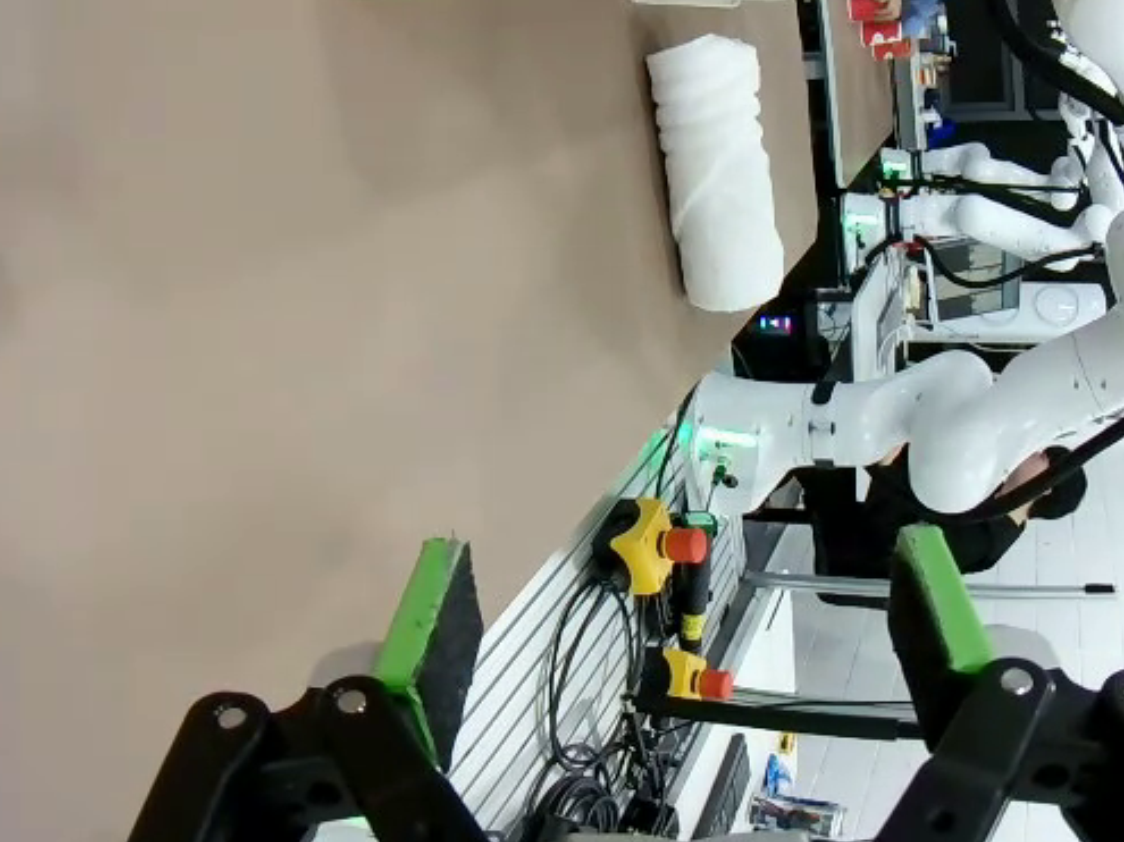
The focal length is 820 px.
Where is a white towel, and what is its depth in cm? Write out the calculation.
Pixel: (718, 173)
Edges: (699, 38), (737, 312)
Apparent size = sqrt((737 - 699)**2 + (312 - 38)**2) = 277 px
Physical size ~ 20.8 cm
Distance from the camera = focal length * physical size / apparent size = 820 * 20.8 / 277 = 61.6 cm
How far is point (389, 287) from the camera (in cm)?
34.3
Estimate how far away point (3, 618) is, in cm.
17.0
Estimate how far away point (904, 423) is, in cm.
100.3
